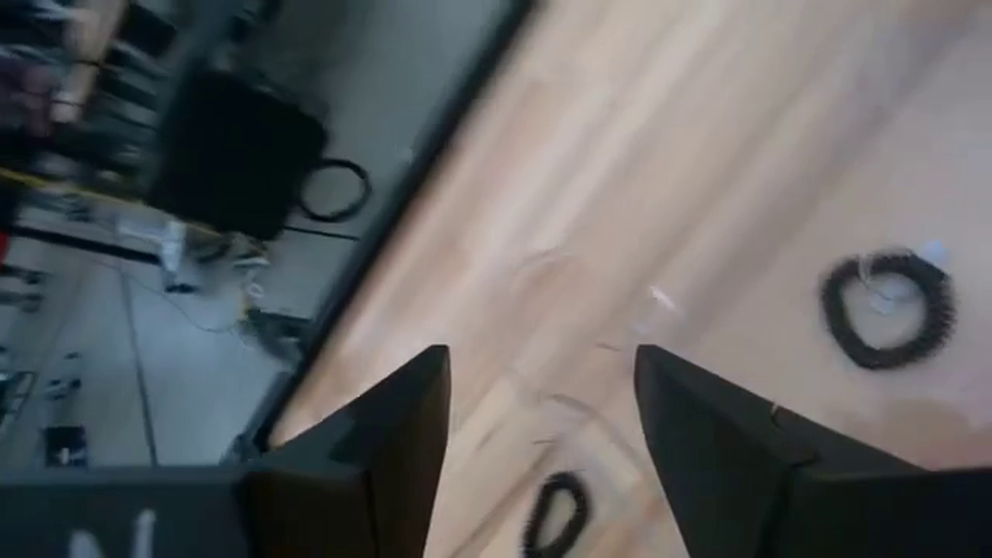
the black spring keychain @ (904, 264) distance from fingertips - 8.3 inches
